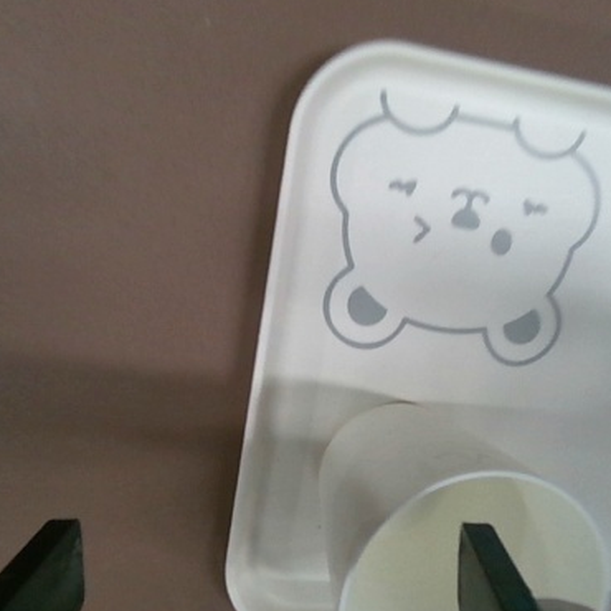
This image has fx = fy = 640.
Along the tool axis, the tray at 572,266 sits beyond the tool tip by 8.5 cm.
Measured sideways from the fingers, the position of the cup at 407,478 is 3.7 cm to the right.
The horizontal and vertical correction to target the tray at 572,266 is 10.9 cm to the right and 7.4 cm up.
